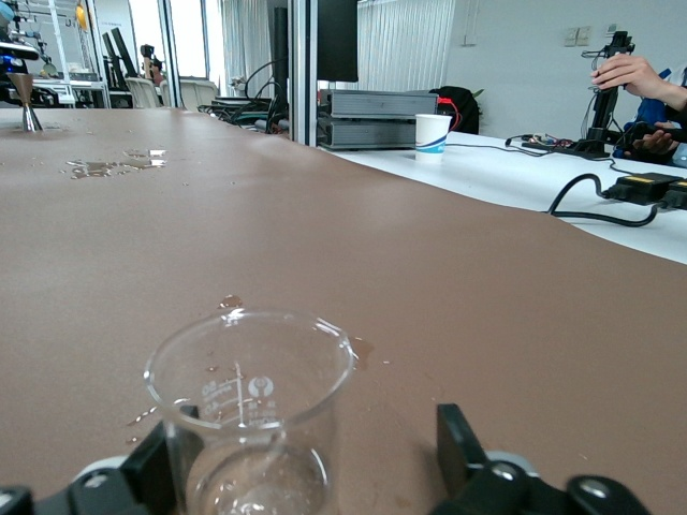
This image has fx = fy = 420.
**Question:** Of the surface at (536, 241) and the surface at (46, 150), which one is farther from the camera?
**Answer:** surface at (46, 150)

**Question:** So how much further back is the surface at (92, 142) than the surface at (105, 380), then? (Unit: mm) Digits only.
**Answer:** 619

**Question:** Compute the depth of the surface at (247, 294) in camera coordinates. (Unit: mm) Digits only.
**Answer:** 264

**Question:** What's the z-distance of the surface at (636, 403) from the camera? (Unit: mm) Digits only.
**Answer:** 184

